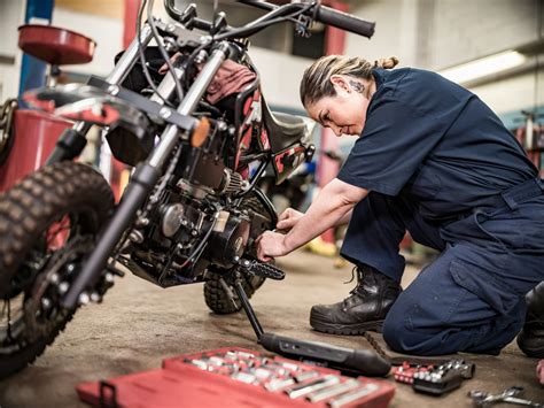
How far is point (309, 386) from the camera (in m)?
1.03
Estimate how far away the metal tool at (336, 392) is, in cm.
100.3
